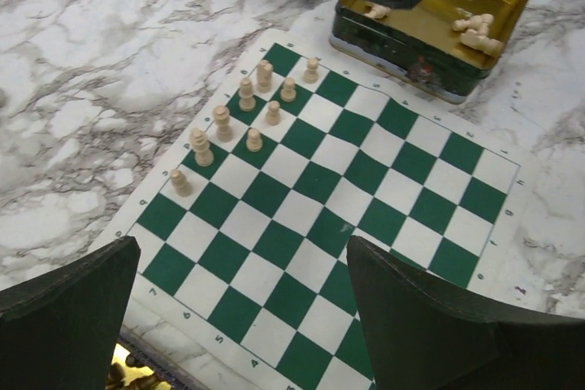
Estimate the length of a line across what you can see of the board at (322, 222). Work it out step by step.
True size: about 33.1 cm
Opposite edges: (223, 360), (413, 97)
Size in pixels = sqrt((413 - 223)^2 + (360 - 97)^2) = 324 px
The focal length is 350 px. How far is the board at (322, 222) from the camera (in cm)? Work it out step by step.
Distance = focal length * true size / size in pixels = 350 * 33.1 / 324 = 35.8 cm
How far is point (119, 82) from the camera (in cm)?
40.1
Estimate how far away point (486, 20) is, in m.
0.399
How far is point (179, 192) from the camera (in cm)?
34.5
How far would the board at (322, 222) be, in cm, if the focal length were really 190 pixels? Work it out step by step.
Distance = focal length * true size / size in pixels = 190 * 33.1 / 324 = 19.4 cm
